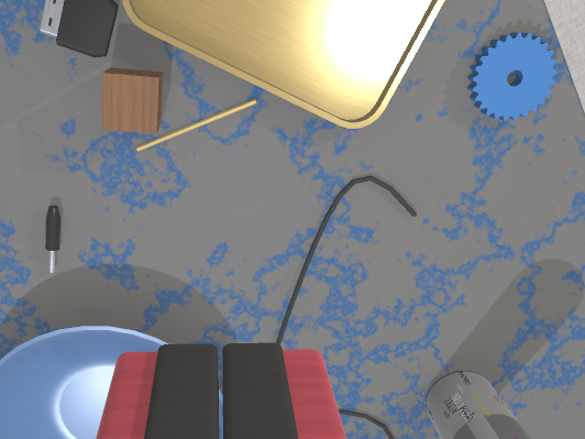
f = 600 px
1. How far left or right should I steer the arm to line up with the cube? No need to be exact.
About 5 cm left, I think.
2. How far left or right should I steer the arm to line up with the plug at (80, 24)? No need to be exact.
About 8 cm left, I think.
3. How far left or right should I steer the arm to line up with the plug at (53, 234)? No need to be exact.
About 11 cm left, I think.
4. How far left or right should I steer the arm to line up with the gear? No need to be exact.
About 19 cm right, I think.
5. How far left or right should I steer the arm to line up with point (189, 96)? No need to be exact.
About 2 cm left, I think.
